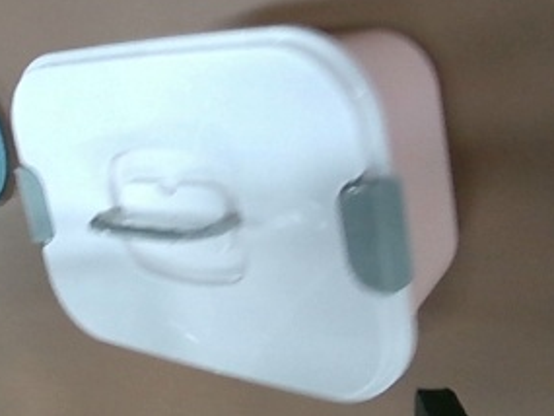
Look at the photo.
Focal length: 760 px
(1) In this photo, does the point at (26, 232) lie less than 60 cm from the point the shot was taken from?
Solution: No
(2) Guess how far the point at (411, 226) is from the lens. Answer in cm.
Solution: That's 46.4 cm.
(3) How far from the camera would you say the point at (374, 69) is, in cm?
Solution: Depth: 43.5 cm.
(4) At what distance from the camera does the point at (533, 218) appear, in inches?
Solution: 20.9 in or so.
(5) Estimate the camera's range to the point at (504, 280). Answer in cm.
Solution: Somewhere near 56.1 cm.
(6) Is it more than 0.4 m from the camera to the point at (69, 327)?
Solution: Yes
